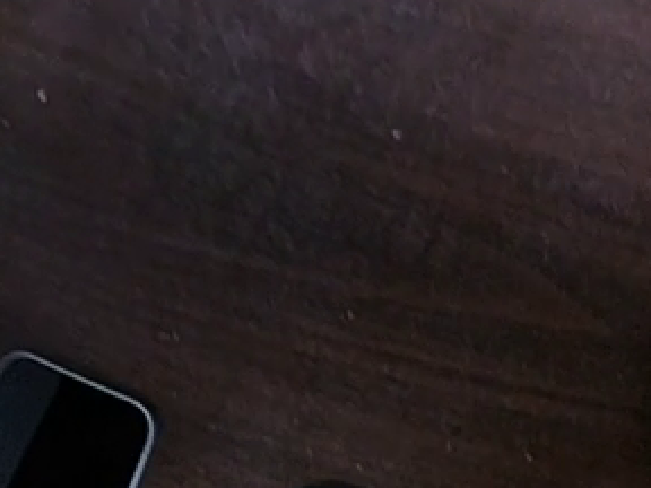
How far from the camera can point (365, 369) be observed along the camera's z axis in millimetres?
260

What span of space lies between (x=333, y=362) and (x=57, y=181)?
13.9cm

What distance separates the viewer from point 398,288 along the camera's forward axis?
0.875ft

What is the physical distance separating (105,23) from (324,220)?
0.474 ft

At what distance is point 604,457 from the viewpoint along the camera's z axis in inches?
9.24

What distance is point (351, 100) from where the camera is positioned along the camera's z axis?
0.964ft

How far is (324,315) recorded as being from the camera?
0.881ft

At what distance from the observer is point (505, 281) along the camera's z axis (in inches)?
10.24

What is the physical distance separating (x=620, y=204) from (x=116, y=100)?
208mm

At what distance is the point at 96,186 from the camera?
30.3 cm

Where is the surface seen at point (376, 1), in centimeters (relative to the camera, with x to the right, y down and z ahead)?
(2.1, -10.1, 30.7)

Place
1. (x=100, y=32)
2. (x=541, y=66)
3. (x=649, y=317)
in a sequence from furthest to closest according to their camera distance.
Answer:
(x=100, y=32) → (x=541, y=66) → (x=649, y=317)

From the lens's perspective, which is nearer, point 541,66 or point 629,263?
point 629,263

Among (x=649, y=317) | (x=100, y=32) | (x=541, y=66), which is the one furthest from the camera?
(x=100, y=32)

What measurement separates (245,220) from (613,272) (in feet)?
0.442

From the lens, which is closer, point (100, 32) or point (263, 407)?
point (263, 407)

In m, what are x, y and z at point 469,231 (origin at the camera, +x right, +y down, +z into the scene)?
(0.051, -0.004, 0.268)

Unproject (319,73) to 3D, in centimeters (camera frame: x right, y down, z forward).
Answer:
(-0.2, -6.8, 30.1)

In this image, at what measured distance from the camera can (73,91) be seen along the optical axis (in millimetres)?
321

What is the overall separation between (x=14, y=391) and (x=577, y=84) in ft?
0.803

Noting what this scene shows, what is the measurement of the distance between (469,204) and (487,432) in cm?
8.1

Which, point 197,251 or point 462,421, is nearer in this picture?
point 462,421

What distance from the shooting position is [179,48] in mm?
318
